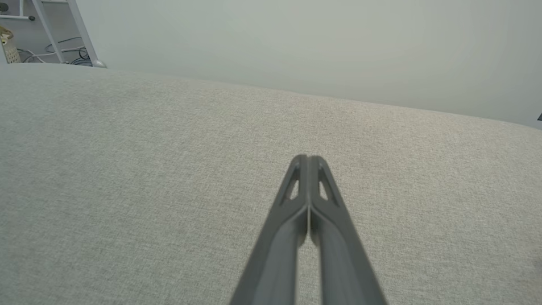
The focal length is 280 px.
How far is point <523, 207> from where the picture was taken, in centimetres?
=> Approximately 26.2 centimetres.
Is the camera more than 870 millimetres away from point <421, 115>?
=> No
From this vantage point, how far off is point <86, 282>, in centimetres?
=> That's 22.2 centimetres.
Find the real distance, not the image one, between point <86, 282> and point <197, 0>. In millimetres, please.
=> That's roughly 580 millimetres.
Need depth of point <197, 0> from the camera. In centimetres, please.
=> Point <197, 0> sits about 60.9 centimetres away.
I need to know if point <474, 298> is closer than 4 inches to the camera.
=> No
